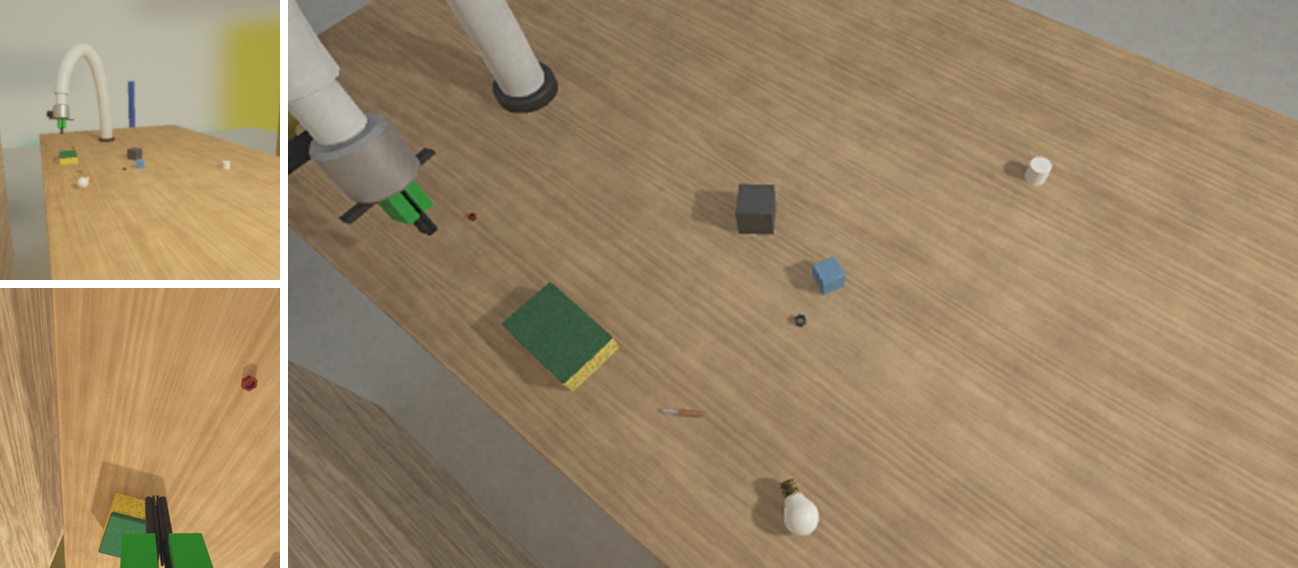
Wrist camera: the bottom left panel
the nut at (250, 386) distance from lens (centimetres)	15.5
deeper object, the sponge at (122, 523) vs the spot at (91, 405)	sponge at (122, 523)
